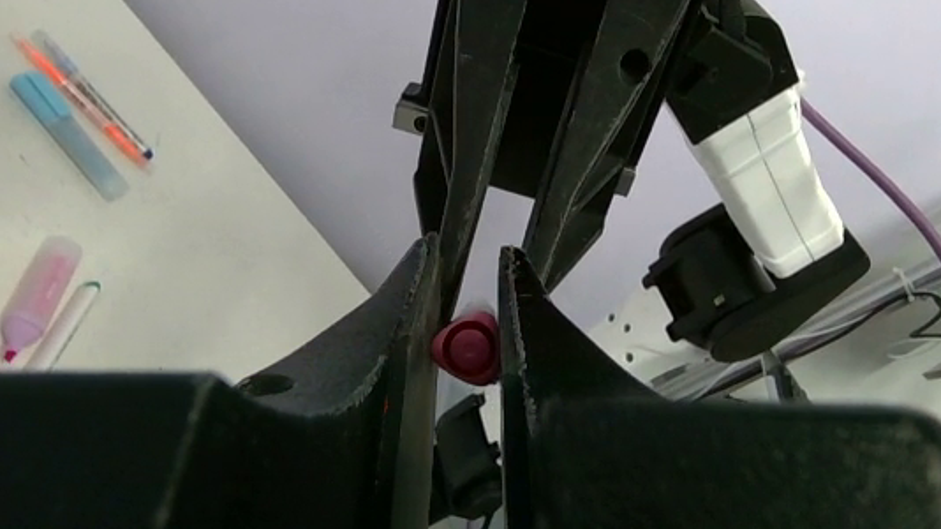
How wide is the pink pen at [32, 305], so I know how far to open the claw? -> The pink pen at [32, 305]: about 2.7 centimeters.
